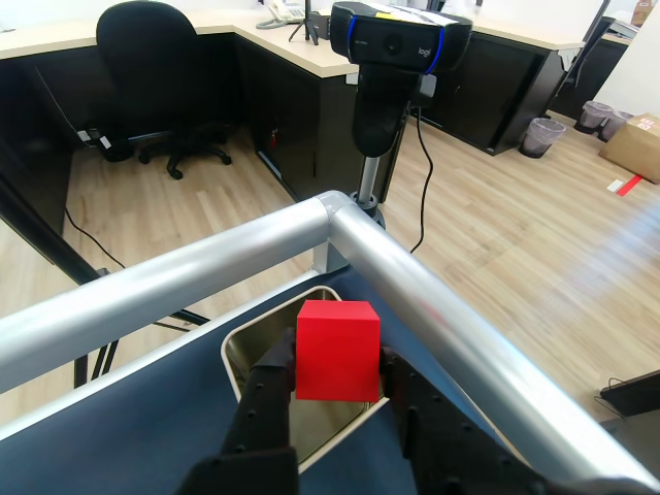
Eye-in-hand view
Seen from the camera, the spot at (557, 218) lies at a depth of 1.3 metres.
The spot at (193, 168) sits 1.5 metres from the camera.
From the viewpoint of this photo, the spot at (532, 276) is 1.1 metres away.
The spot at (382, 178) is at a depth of 1.2 metres.
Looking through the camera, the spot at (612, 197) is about 1.4 metres away.
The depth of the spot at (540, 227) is 1.3 metres.
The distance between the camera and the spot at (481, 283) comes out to 1.1 metres.
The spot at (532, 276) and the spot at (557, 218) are 0.5 metres apart.
